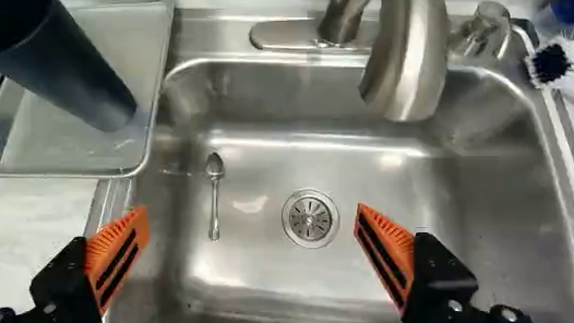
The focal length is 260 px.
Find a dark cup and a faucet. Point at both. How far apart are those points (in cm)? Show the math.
Dark cup: pixel (16, 28), depth ≈ 26.0 cm
Faucet: pixel (403, 81), depth ≈ 16.2 cm
Gap in the image plane ≈ 34.1 cm
Depth gap = 26.0 - 16.2 = 9.8 cm
Straight-line distance = sqrt(gap in the image plane^2 + depth gap^2) = sqrt(34.1^2 + 9.8^2) = 35.5 cm
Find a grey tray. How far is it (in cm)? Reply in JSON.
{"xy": [32, 138], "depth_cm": 37.0}
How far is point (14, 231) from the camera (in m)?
0.330
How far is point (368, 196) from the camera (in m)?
0.537
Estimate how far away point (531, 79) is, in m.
0.362
